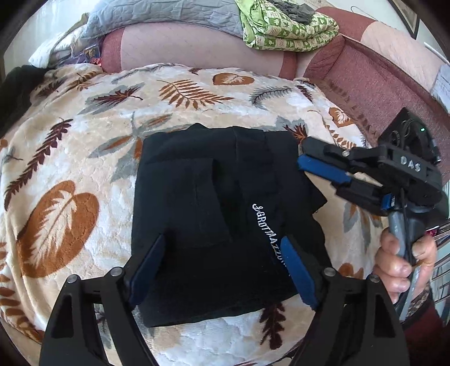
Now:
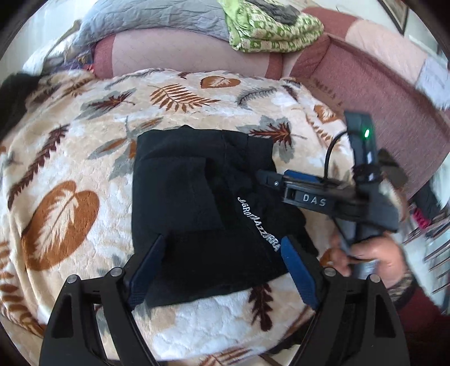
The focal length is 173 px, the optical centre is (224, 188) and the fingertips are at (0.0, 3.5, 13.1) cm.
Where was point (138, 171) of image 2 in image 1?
[141, 175]
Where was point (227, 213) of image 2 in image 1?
[236, 223]
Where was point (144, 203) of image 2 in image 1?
[147, 207]
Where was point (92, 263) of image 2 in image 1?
[90, 274]
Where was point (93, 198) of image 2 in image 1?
[93, 202]
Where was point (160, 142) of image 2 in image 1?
[170, 143]
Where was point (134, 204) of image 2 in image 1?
[135, 210]
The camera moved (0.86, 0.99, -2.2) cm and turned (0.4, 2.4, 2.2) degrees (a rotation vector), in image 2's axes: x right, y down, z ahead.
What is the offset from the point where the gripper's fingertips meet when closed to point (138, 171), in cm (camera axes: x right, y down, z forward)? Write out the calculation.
In image 1: (141, 175)
Lens distortion: small
Corrected for the turn = (141, 175) rotated by (-0.4, -2.4, -2.2) degrees = (132, 179)
Shift in y = 179 - 171 = 8 px, too small to triangulate
Depth by eye ≈ 16.3 cm
Right of the camera ≈ -8.9 cm
Down from the camera ≈ -1.8 cm
Offset = (right, down, depth) - fingertips = (-8.9, -1.8, 16.3) - (0.0, 3.5, 13.1) = (-8.9, -5.3, 3.2) cm
Between the fingers? no
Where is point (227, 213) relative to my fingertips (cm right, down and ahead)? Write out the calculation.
In image 1: (236, 223)
Lens distortion: too large to triangulate
Depth by eye ≈ 15.5 cm
Right of the camera = (x - centre x) * depth / focal length = (227 - 224) * 15.5 / 173 = 0.3 cm
Down from the camera = (y - centre y) * depth / focal length = (213 - 188) * 15.5 / 173 = 2.2 cm
Offset = (right, down, depth) - fingertips = (0.3, 2.2, 15.5) - (0.0, 3.5, 13.1) = (0.3, -1.3, 2.4) cm
Between the fingers? no
